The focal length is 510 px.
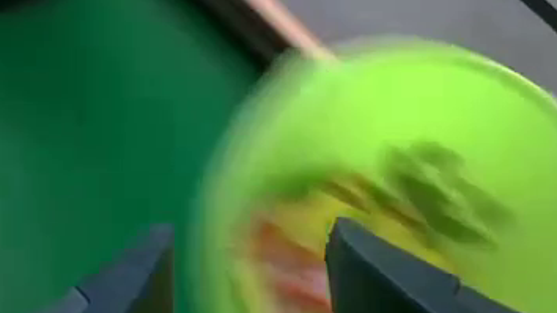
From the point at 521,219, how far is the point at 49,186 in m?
0.213

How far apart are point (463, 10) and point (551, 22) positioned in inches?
11.61

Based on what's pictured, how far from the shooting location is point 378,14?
145.8 cm

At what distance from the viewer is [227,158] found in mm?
273

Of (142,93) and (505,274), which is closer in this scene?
(505,274)

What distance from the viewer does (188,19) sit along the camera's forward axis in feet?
0.957

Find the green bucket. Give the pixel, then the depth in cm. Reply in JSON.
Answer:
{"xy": [436, 217], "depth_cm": 26.6}

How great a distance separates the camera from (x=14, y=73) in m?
0.251

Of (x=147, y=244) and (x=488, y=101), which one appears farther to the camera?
(x=488, y=101)

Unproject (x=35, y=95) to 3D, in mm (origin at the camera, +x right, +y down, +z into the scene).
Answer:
(-127, -32, 251)

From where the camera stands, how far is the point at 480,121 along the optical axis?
212mm

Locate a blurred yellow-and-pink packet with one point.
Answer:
(302, 271)

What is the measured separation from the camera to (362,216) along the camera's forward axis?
26.6cm

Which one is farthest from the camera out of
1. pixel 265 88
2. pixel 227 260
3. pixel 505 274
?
pixel 265 88

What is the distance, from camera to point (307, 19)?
1.384m

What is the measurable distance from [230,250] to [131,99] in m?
0.137

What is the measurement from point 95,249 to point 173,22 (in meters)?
0.135

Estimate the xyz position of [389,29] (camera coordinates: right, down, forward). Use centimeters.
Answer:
(29.8, -35.1, 145.5)

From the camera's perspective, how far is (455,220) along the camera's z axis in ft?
0.844
